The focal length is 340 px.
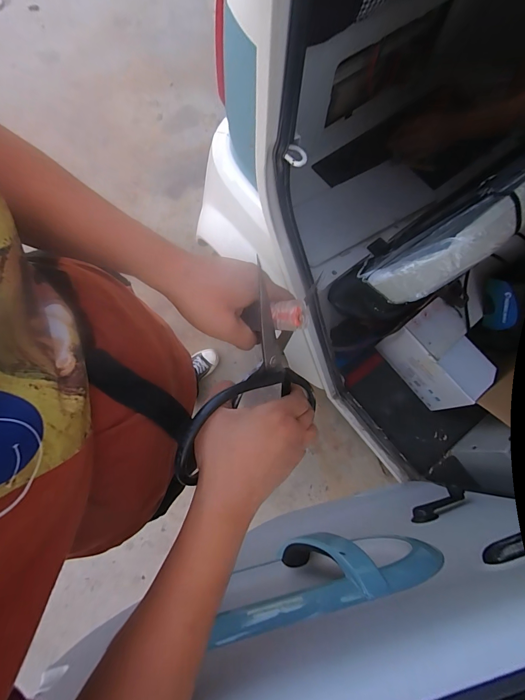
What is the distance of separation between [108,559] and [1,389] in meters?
1.39

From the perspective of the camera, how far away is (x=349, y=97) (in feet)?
3.29

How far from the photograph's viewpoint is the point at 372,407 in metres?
1.12

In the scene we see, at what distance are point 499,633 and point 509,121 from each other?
977 millimetres

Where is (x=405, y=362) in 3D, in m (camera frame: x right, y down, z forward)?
(0.435, 0.037, 1.038)

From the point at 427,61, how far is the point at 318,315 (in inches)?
31.13

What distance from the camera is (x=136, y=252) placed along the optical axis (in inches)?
11.62

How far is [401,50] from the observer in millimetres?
956

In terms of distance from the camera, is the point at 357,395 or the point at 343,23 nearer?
the point at 343,23

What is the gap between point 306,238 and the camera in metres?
0.92

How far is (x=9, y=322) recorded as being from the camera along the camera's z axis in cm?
19.8

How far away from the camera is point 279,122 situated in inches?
21.75

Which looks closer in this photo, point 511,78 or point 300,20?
point 300,20

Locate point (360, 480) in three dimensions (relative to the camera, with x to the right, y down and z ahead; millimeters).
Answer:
(369, 491, 1278)

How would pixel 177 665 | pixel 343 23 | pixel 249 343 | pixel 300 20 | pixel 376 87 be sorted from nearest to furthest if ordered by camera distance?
pixel 177 665, pixel 249 343, pixel 300 20, pixel 343 23, pixel 376 87

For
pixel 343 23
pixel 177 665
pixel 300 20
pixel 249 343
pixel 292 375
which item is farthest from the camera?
pixel 343 23

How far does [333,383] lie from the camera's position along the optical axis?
1081 mm

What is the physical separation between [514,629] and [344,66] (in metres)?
1.19

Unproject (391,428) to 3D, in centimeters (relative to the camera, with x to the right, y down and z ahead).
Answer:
(41.1, 25.1, 108.8)

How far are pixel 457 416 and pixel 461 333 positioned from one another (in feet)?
0.95

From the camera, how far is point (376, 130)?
103.2 centimetres

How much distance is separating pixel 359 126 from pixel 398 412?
2.908ft

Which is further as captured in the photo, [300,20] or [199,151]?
[199,151]
